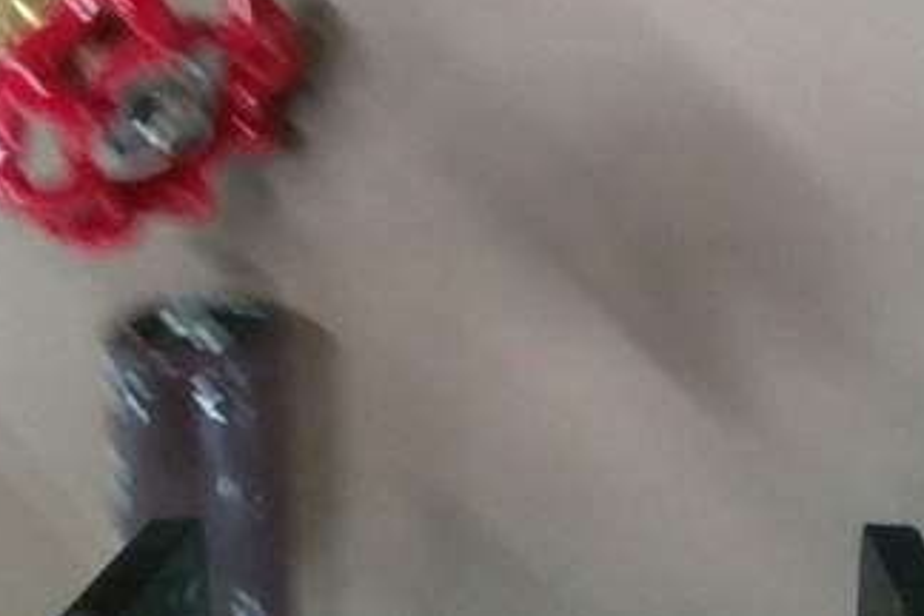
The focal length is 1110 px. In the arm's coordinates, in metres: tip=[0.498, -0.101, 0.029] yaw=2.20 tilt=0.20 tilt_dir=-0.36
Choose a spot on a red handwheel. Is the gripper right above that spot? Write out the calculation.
Red handwheel: at (109, 69)
Spot straight below the gripper: (574, 480)
Gap right in the image ≈ -0.054 m
Gap up in the image ≈ 0.077 m
Image right, in the arm's axes = (cos(yaw), sin(yaw)) = (cos(2.20), sin(2.20)) = (-0.589, 0.808)
Image up, in the arm's axes = (-sin(yaw), cos(yaw)) = (-0.808, -0.589)
Move = gap right × image right + gap up × image up = -0.054 × (-0.589, 0.808) + 0.077 × (-0.808, -0.589) = (-0.030, -0.089) m
Goal = tip + move = (0.498, -0.101) + (-0.030, -0.089) = (0.468, -0.190) m
Length of the move = √((-0.030)² + (-0.089)²) = 0.094 m
Lined up (within 0.02 m)? 0.094 ≥ 0.02, so no
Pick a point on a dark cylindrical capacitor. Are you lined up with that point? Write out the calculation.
Dark cylindrical capacitor: at (198, 454)
Spot straight below the gripper: (574, 480)
Gap right in the image ≈ -0.060 m
Gap up in the image ≈ 0.011 m
Image right, in the arm's axes = (cos(yaw), sin(yaw)) = (cos(2.20), sin(2.20)) = (-0.589, 0.808)
Image up, in the arm's axes = (-sin(yaw), cos(yaw)) = (-0.808, -0.589)
Move = gap right × image right + gap up × image up = -0.060 × (-0.589, 0.808) + 0.011 × (-0.808, -0.589) = (0.026, -0.055) m
Goal = tip + move = (0.498, -0.101) + (0.026, -0.055) = (0.524, -0.156) m
Length of the move = √(0.026² + (-0.055)²) = 0.061 m
Lined up (within 0.02 m)? 0.061 ≥ 0.02, so no
